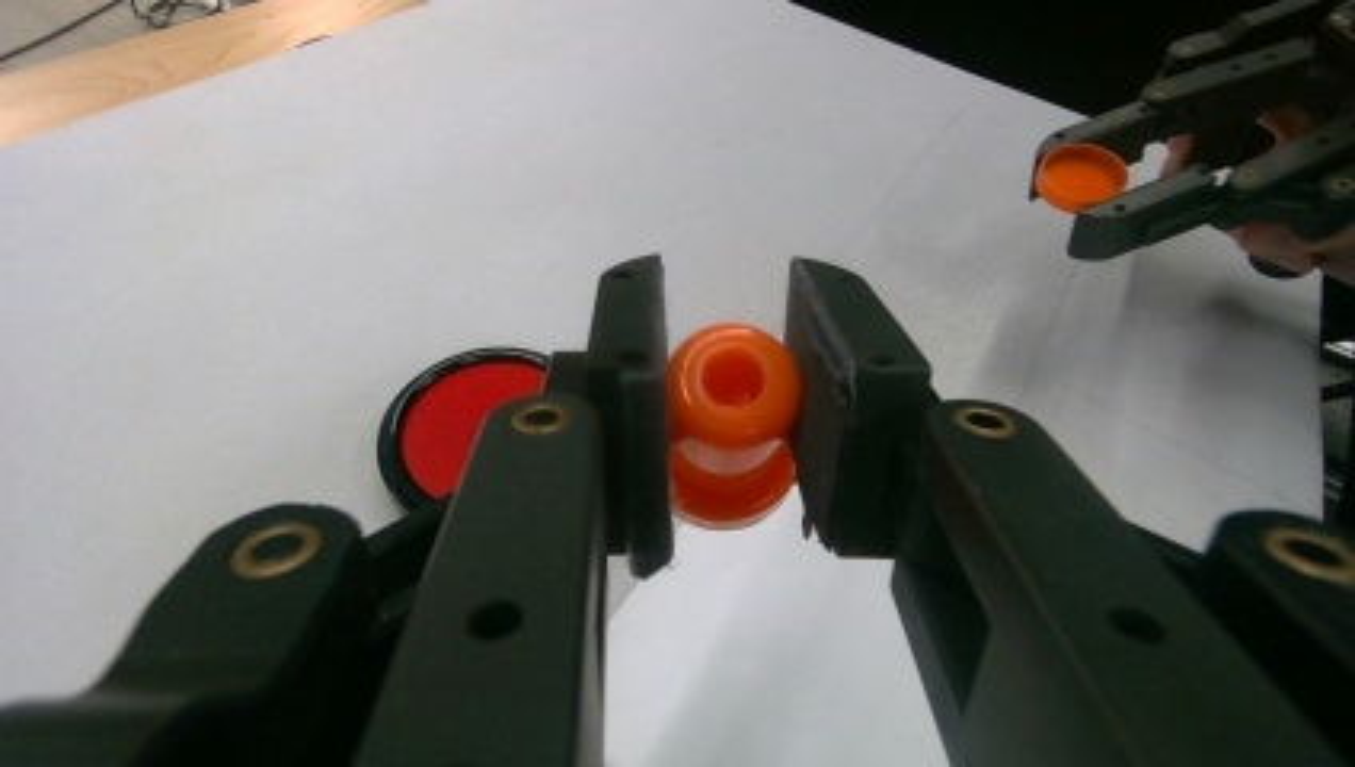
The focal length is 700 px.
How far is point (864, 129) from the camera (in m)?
0.38
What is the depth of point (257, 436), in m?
0.21
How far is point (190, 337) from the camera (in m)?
0.23
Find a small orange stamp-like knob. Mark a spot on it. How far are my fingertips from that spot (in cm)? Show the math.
Where the fingertips would meet: at (708, 353), depth ≈ 10.8 cm
Small orange stamp-like knob: at (730, 369), depth ≈ 10.1 cm
Ahead = object depth − fingertip depth = 10.1 − 10.8 = -0.7 cm
Right of the fingertips ≈ 0.3 cm
Down from the fingertips ≈ 0.3 cm
Straight-line distance = √(ahead² + right² + down²) = √((-0.7)² + 0.3² + 0.3²) = 0.8 cm
